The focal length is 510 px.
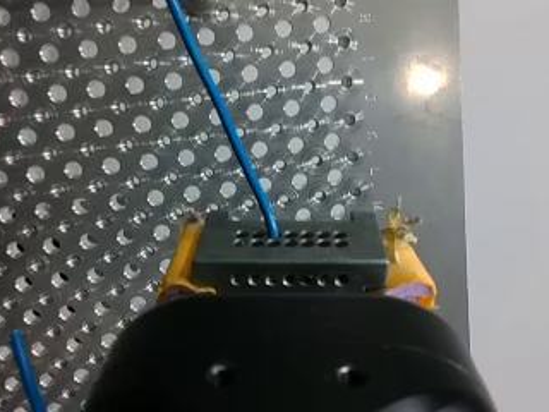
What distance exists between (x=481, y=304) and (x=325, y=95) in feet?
0.537

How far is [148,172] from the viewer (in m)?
0.278

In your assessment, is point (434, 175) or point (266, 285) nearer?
point (266, 285)

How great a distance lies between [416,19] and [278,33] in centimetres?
7.1

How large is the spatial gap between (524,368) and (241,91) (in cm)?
25.2

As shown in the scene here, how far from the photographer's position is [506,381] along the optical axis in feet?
1.090

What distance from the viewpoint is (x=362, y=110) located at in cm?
27.5

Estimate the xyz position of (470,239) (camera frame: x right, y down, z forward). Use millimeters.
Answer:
(118, 20, 306)

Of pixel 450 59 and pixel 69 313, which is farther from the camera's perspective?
pixel 69 313

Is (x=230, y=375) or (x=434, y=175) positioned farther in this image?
(x=434, y=175)

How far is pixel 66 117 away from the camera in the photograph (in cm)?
27.1

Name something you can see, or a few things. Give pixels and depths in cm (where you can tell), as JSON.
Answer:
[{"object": "black connector", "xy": [285, 246], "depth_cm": 12.3}, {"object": "blue cable", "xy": [222, 110]}]

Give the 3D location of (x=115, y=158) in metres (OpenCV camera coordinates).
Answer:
(-0.084, -0.025, 0.276)

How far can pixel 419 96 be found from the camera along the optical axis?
0.900ft

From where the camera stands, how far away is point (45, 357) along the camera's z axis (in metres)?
0.299

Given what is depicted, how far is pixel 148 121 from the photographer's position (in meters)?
0.271

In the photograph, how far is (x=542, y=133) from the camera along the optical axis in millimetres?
295

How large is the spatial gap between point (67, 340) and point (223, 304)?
24.9 centimetres
